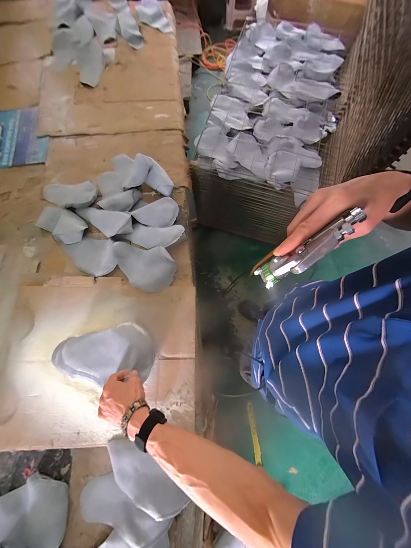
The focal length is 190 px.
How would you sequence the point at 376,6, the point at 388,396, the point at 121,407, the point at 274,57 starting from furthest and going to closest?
the point at 274,57 > the point at 376,6 > the point at 121,407 > the point at 388,396

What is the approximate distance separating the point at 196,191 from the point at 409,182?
101.5 centimetres

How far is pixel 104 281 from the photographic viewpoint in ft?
2.320

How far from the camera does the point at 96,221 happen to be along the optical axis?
799 millimetres

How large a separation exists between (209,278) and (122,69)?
55.49 inches

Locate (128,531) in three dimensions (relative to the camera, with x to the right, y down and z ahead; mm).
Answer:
(-202, 677, 531)

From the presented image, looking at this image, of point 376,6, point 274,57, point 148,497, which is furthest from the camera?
point 274,57

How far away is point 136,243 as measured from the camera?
76.1 centimetres

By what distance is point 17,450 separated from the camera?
592mm

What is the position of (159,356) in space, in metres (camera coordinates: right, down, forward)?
(-0.155, 0.275, 0.655)

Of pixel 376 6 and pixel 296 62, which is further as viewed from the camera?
pixel 296 62

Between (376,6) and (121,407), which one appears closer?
(121,407)

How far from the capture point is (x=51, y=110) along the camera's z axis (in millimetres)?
1014

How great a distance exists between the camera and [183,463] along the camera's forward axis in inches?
12.27

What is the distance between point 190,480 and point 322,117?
5.071 ft

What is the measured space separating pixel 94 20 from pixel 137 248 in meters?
1.652

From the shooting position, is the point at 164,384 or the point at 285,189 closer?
the point at 164,384

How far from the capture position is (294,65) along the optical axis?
114.1 cm

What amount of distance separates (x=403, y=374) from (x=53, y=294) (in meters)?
0.889

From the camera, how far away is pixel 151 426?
1.184 feet

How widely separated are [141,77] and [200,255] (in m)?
1.142

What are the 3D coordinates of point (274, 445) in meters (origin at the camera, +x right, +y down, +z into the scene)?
(0.446, 1.105, 1.273)

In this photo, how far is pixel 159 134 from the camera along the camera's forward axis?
940 mm
